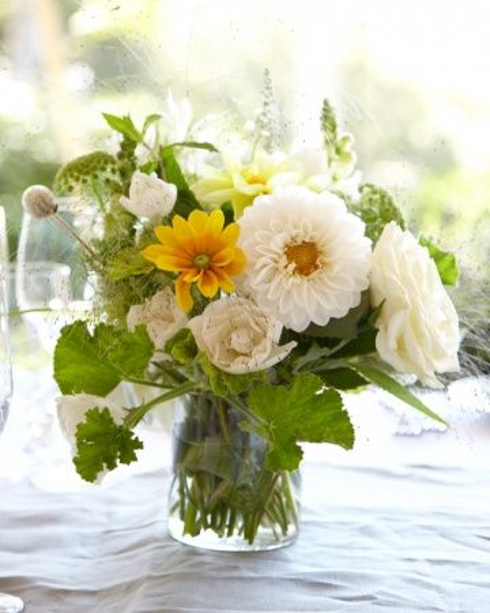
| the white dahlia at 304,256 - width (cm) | 10.3 |
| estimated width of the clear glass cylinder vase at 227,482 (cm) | 11.2 |
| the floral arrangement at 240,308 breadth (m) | 0.330 |
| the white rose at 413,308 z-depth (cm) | 127.9 |
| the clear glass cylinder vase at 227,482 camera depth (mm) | 1374 |
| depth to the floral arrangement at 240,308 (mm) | 1258 |
